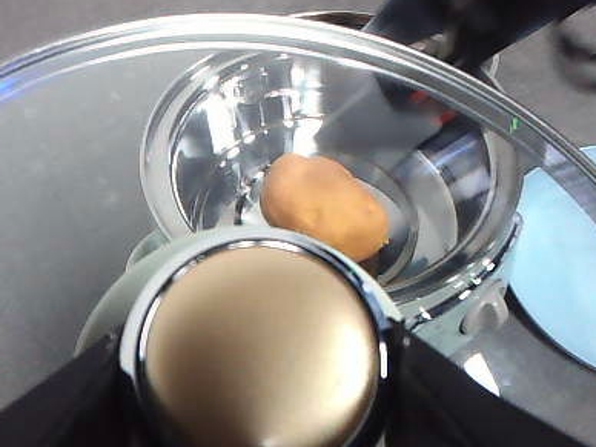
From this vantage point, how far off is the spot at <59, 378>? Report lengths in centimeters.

10.4 cm

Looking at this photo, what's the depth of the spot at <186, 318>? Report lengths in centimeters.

10.8 cm

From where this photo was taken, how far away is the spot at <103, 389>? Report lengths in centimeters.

10.3 cm

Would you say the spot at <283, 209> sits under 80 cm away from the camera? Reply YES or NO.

YES

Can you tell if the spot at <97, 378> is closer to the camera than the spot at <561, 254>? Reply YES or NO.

YES

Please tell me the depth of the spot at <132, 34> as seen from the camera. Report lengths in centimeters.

18.8 cm

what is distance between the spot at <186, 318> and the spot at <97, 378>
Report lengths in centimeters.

1.6 cm

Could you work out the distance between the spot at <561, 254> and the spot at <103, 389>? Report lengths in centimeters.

49.6 cm

